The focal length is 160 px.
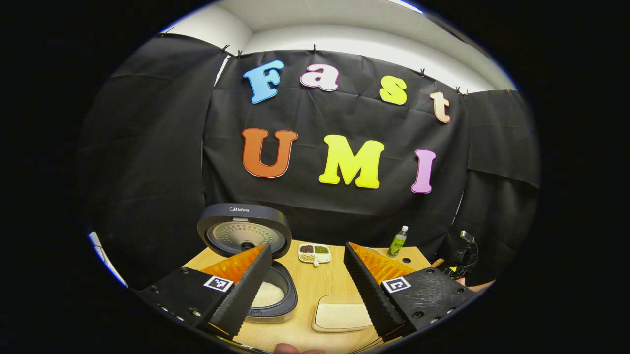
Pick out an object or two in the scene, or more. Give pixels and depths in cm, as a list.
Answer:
- rice cooker (268, 295): 33.2 cm
- table (305, 290): 41.3 cm

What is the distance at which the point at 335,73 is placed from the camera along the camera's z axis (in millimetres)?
712

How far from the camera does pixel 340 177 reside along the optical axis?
0.83m

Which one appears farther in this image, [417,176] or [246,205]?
[417,176]

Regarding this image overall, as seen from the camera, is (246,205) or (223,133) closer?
(246,205)

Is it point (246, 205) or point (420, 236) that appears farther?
point (420, 236)

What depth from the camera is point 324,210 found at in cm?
83.9

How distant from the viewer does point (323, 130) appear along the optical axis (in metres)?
0.79

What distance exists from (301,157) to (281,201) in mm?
294

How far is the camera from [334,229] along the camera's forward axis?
0.85 meters

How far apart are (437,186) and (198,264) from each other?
4.175 feet

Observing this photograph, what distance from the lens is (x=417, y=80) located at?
689mm

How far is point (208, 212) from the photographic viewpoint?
9.69 inches

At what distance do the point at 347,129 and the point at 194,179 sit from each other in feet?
3.03

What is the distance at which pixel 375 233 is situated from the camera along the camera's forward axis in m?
0.86

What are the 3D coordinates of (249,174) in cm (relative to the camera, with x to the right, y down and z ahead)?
(-36.0, -3.8, 82.8)

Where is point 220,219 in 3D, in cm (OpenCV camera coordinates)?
(-17.4, 8.3, 24.6)

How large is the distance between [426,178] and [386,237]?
18.63 inches
